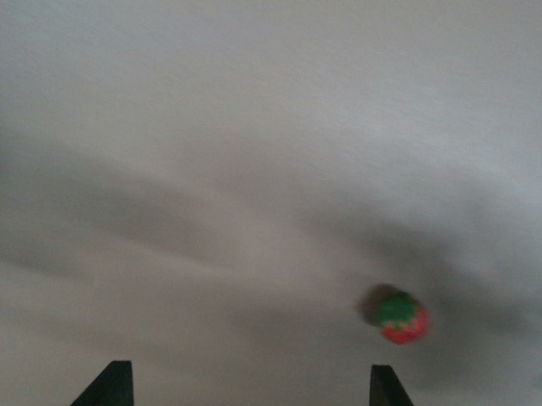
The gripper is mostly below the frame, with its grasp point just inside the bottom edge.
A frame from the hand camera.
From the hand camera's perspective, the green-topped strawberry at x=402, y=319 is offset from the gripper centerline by 4 mm up.
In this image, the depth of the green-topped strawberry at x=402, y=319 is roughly 243 mm.
